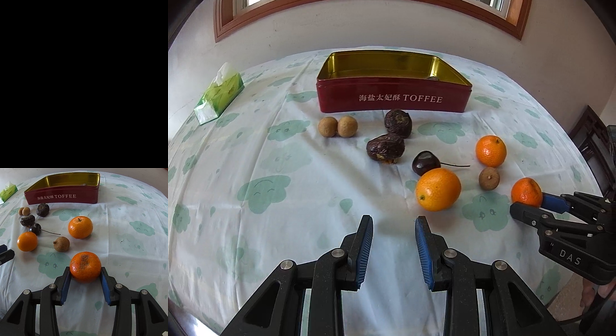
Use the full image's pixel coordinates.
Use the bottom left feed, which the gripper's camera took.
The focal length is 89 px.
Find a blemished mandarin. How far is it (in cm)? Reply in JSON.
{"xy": [85, 266], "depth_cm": 10.0}
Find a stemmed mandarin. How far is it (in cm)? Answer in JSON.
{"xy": [80, 227], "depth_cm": 13.5}
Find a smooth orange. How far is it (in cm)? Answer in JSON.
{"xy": [27, 241], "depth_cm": 12.5}
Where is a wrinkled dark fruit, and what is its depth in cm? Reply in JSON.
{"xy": [43, 209], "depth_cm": 18.1}
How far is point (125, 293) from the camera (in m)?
0.06
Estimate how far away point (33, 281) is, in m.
0.12
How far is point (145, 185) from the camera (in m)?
0.37
